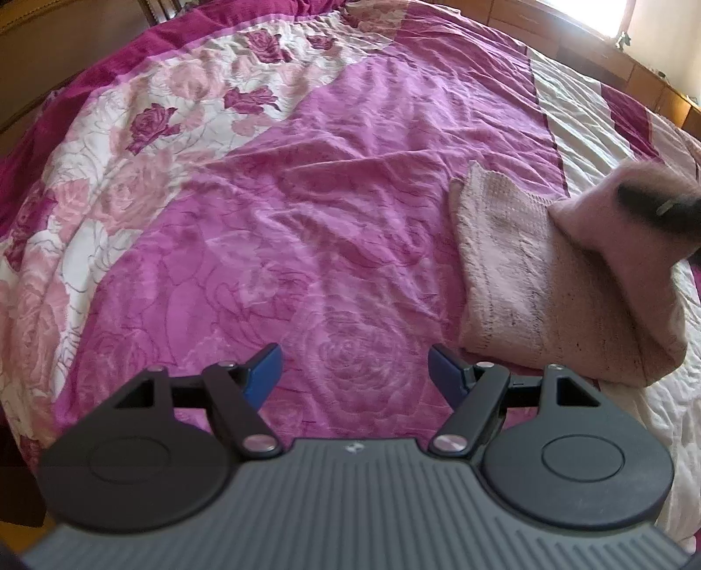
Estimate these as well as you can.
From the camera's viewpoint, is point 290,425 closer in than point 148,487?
Nope.

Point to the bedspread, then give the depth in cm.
307,197, 31.8cm

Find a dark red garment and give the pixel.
Not in frame.

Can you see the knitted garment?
Yep.

